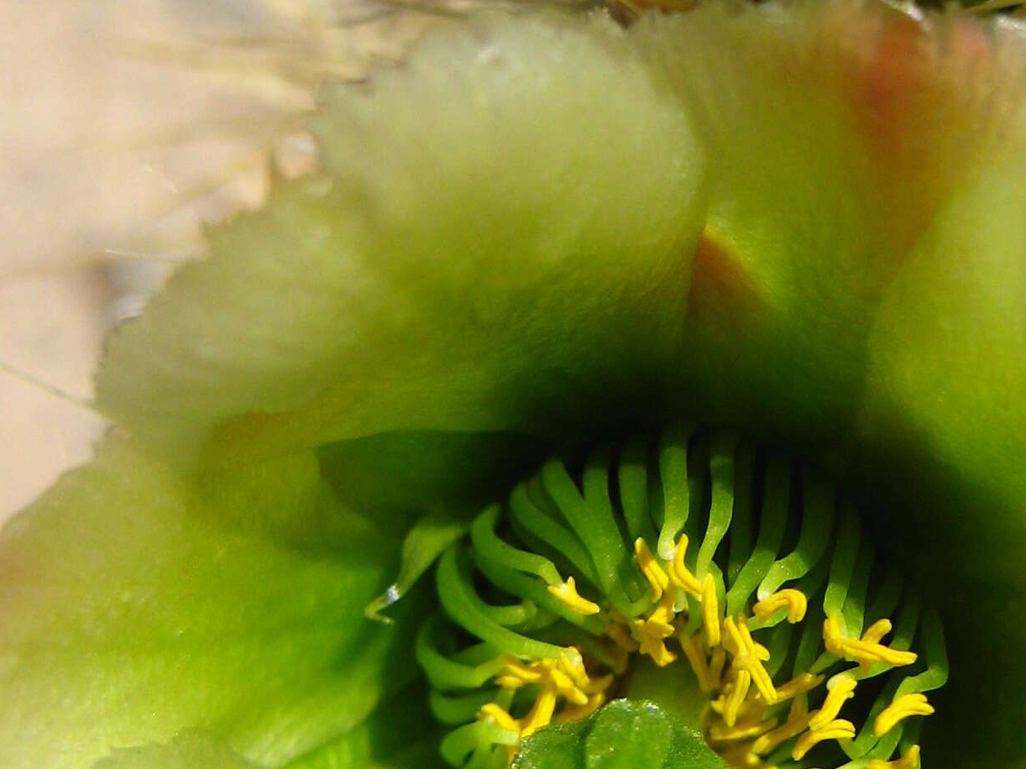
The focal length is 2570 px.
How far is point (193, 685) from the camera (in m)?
0.083
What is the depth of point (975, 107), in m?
0.072
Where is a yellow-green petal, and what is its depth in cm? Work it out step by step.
Pixel: (436, 258)
Opposite edges: (116, 418), (683, 129)
Size in the image = sqrt((683 - 116)^2 + (418 - 129)^2) = 636 px
True size: about 1.8 cm
Depth = focal length * true size / size in the image = 2570 * 1.8 / 636 = 7.3 cm
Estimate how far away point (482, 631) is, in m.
0.089
